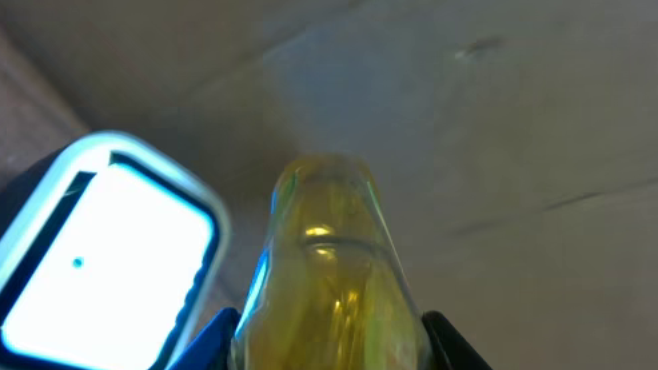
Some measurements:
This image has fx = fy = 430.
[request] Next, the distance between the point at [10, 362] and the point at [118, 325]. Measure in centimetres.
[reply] 3.5
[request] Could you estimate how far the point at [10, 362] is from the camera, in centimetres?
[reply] 14.9
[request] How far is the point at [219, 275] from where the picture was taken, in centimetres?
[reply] 31.8
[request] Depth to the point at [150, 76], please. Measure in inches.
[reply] 10.5
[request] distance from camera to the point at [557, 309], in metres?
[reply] 0.268
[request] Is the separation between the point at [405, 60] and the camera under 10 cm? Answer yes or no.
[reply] no
